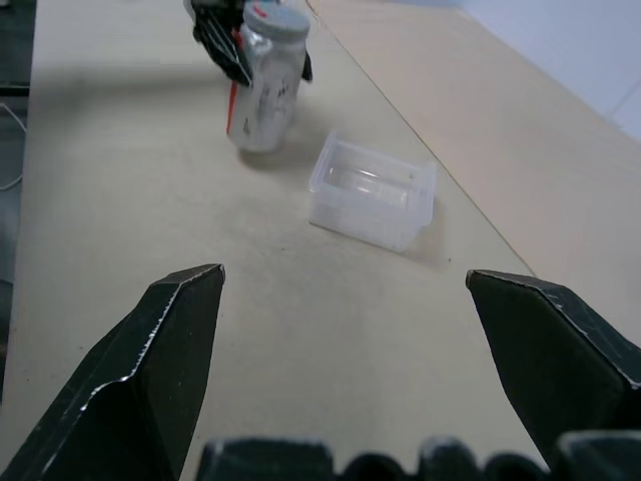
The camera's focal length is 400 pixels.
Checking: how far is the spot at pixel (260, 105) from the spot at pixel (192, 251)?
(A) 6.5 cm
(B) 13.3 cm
(B)

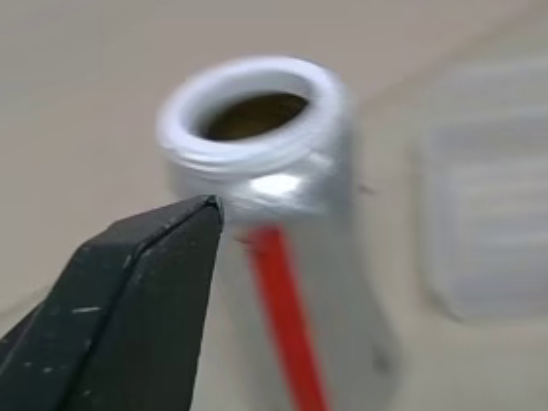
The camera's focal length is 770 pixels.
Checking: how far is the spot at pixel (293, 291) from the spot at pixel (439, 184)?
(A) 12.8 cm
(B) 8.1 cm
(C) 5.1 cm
(A)

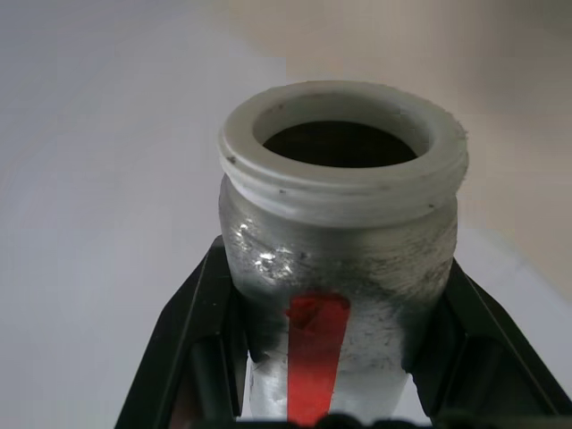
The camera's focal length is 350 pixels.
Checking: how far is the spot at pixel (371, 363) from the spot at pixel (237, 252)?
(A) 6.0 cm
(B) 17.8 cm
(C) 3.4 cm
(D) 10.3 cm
(C)

